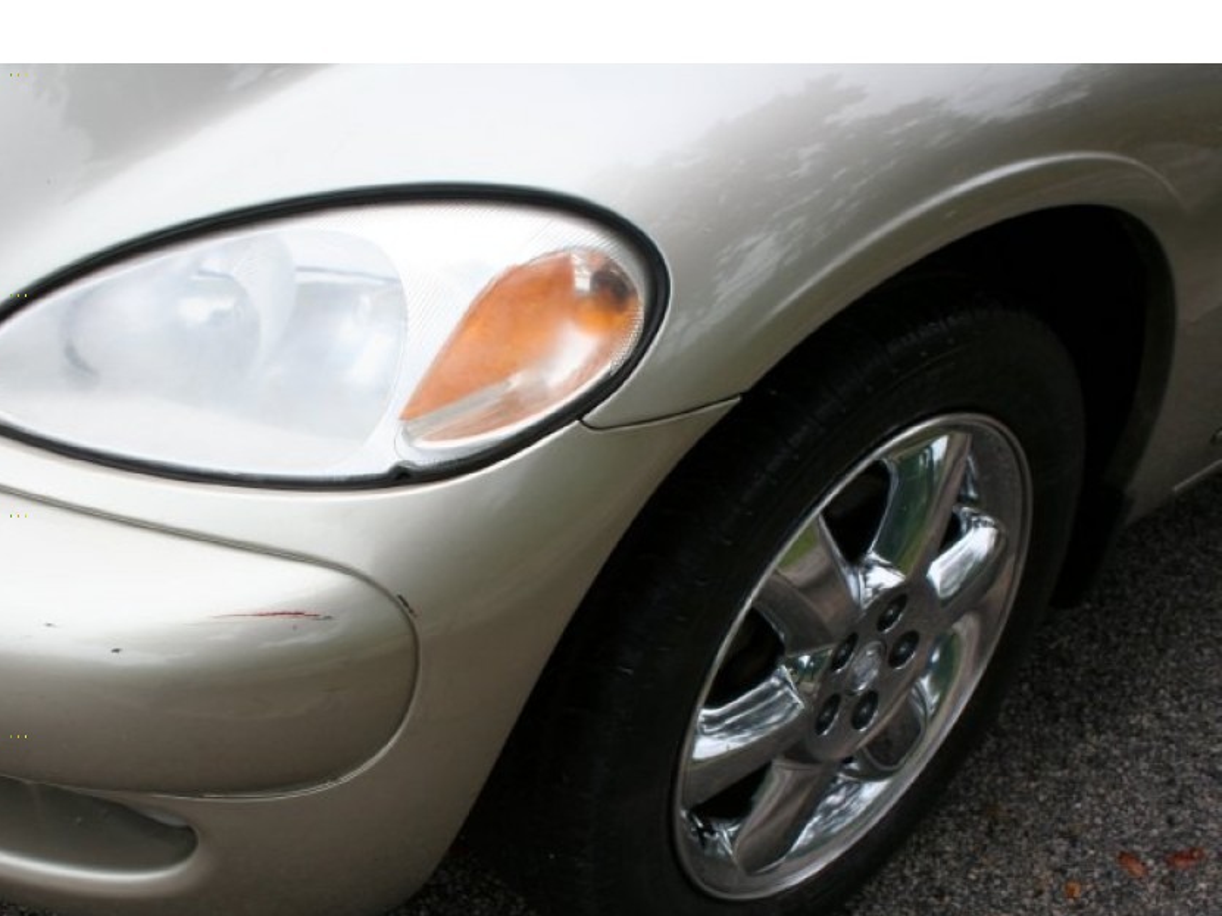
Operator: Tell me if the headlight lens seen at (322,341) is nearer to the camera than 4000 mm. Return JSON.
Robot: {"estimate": true}
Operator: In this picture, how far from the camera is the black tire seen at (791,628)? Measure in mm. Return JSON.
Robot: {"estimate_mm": 1794}
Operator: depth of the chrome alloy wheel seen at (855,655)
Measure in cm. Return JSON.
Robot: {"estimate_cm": 187.1}
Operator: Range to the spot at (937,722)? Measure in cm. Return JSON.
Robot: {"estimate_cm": 204.5}
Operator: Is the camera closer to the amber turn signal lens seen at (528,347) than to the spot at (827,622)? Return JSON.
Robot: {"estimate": true}
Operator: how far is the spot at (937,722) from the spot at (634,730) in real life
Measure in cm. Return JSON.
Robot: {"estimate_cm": 44.7}
